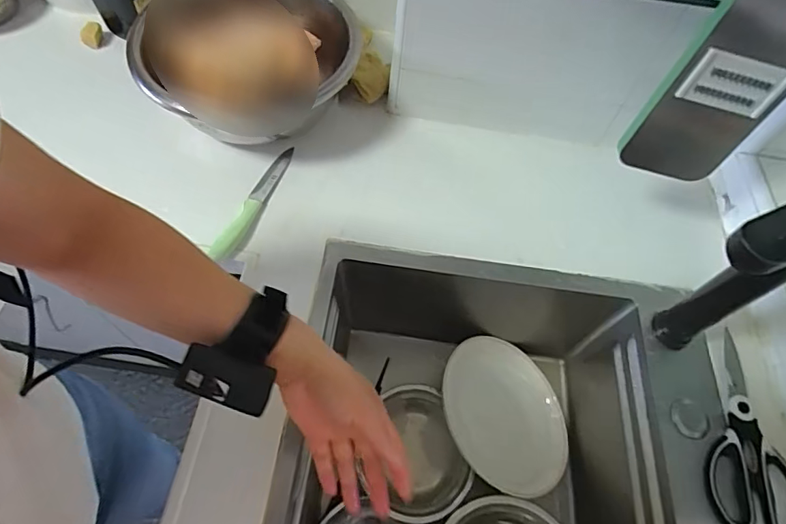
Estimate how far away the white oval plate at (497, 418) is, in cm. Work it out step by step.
Endpoints: (463, 341), (547, 495)
Real size ≈ 23.7 cm
Size in pixels = √((547 - 463)² + (495 - 341)²) = 175 px
Focal length ≈ 490 px
Depth = focal length · real size / size in pixels = 490 · 23.7 / 175 = 66.4 cm
